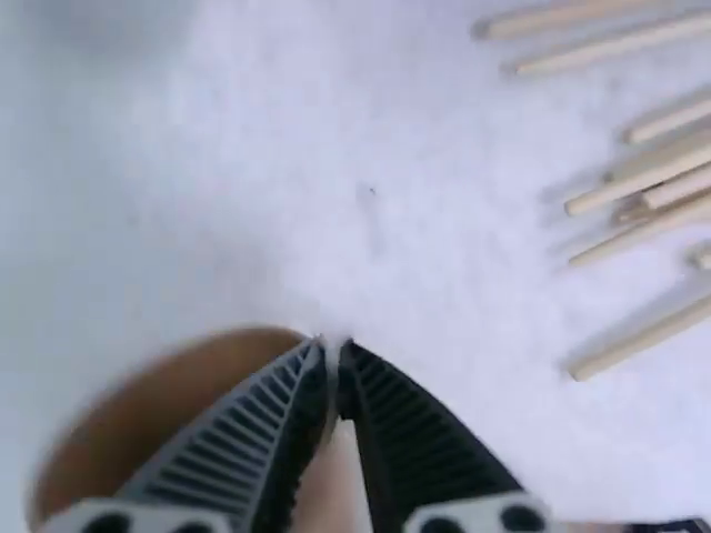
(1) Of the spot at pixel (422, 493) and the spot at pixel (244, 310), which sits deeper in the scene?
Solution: the spot at pixel (244, 310)
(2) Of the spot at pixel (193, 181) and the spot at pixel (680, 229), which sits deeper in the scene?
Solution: the spot at pixel (193, 181)
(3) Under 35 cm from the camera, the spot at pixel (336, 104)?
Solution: yes
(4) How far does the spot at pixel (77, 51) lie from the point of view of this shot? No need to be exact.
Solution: roughly 17 cm
